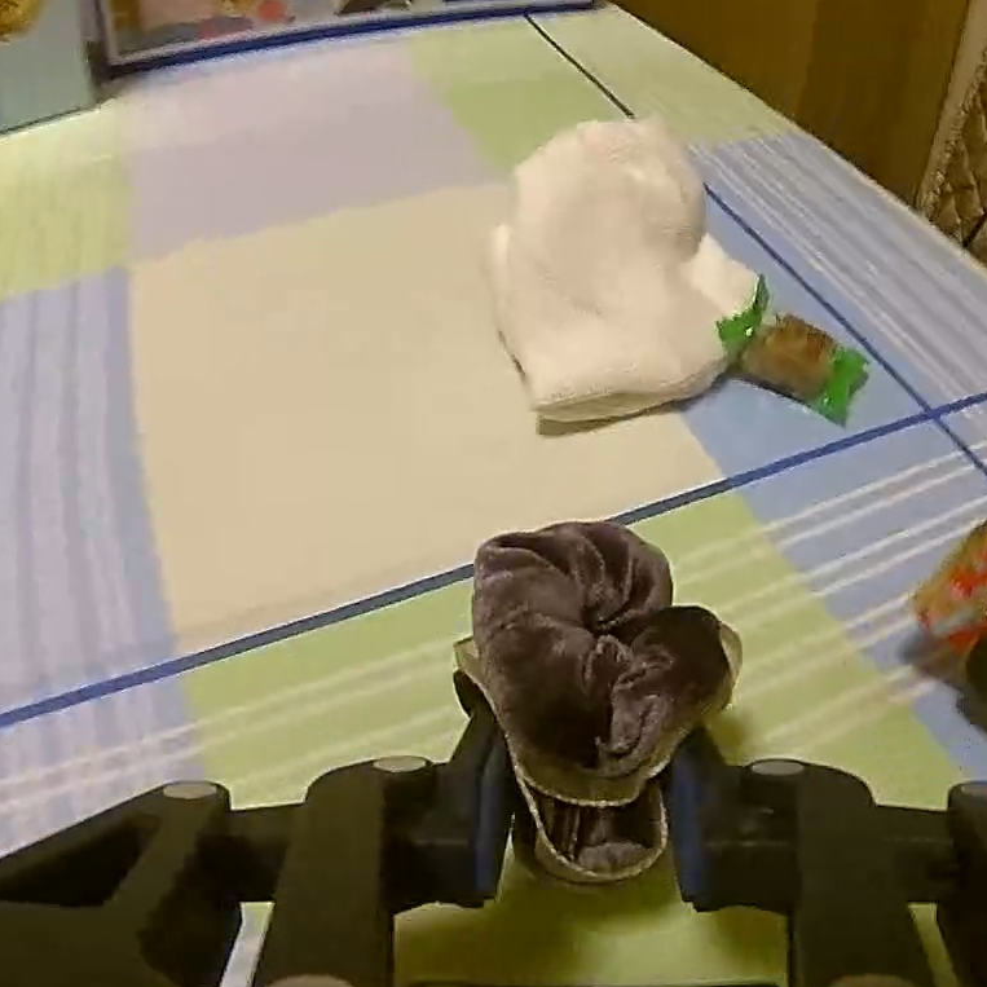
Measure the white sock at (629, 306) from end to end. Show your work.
Actual size ≈ 8.6 cm
Opposite edges: (554, 135), (671, 402)
Apparent size = √((671 − 554)² + (402 − 135)²) = 292 px
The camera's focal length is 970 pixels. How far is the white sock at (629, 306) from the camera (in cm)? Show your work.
Depth = focal length × actual size / apparent size = 970 × 8.6 / 292 = 28.6 cm
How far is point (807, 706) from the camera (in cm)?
21.0
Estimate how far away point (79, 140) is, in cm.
37.9
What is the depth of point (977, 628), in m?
0.19
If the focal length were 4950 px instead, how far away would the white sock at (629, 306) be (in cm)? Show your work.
Depth = focal length × actual size / apparent size = 4950 × 8.6 / 292 = 145.8 cm
